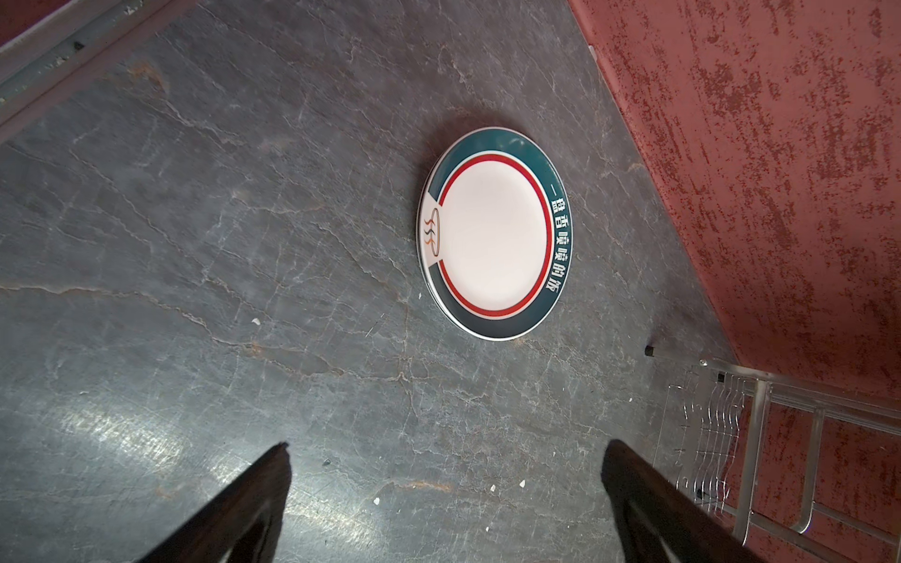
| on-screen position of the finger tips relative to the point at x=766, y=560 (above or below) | above |
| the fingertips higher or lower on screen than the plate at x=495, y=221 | lower |
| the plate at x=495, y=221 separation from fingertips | 27.6 centimetres |
